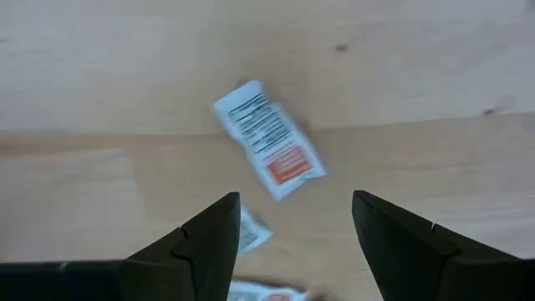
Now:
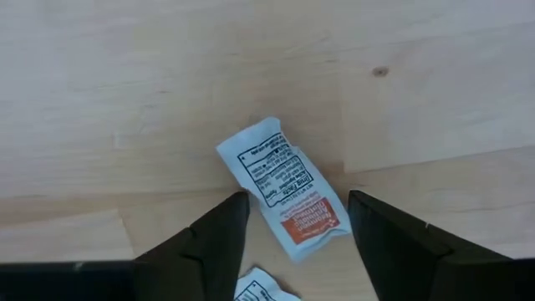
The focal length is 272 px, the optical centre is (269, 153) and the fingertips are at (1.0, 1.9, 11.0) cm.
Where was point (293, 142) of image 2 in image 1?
[274, 99]
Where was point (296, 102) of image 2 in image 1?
[275, 69]
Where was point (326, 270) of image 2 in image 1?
[298, 208]
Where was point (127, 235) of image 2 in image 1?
[130, 171]
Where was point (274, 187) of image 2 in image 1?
[258, 138]
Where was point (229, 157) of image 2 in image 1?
[222, 113]
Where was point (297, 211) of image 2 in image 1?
[277, 157]
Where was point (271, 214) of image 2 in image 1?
[255, 160]
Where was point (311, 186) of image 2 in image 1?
[287, 137]
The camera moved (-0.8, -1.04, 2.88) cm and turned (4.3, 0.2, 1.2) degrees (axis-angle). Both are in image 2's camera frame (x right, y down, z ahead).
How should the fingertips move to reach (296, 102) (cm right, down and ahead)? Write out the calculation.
Same point in image 1: (275, 69)
Lens distortion: small
Corrected for the turn = (275, 69) rotated by (-4.3, -0.2, -1.2) degrees = (272, 91)
Parallax in x = 272 - 296 = -24 px
Pixels from centre = 272 - 269 = 3 px
Depth = (focal length * move right - pixels from centre * move ahead) / parallax = (272 * (-0.8) - 3 * 2.88) / (-24) = (-217.6 - 8.64) / (-24) = -226.24 / (-24) = 9.4 cm
Right of the camera = (x - centre x) * depth / focal length = (296 - 269) * 9.4 / 272 = 0.9 cm
Down from the camera = (y - centre y) * depth / focal length = (102 - 153) * 9.4 / 272 = -1.8 cm
From the fingertips = (right, down, depth) - fingertips = (0.9, -1.8, 9.4) - (1.0, 1.9, 11.0) = (-0.1, -3.7, -1.6) cm
Between the fingers? no
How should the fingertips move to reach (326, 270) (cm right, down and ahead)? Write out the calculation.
Same point in image 1: (298, 208)
Lens distortion: small
Corrected for the turn = (298, 208) rotated by (-4.3, -0.2, -1.2) degrees = (299, 229)
Parallax in y = 229 - 270 = -41 px
Pixels from centre = 229 - 153 = 76 px
Depth = (focal length * move down - pixels from centre * move ahead) / parallax = (272 * (-1.04) - 76 * 2.88) / (-41) = (-282.88 - 218.88) / (-41) = -501.76 / (-41) = 12.2 cm
Right of the camera = (x - centre x) * depth / focal length = (326 - 269) * 12.2 / 272 = 2.6 cm
Down from the camera = (y - centre y) * depth / focal length = (270 - 153) * 12.2 / 272 = 5.2 cm
From the fingertips = (right, down, depth) - fingertips = (2.6, 5.2, 12.2) - (1.0, 1.9, 11.0) = (1.6, 3.3, 1.2) cm
Between the fingers? no
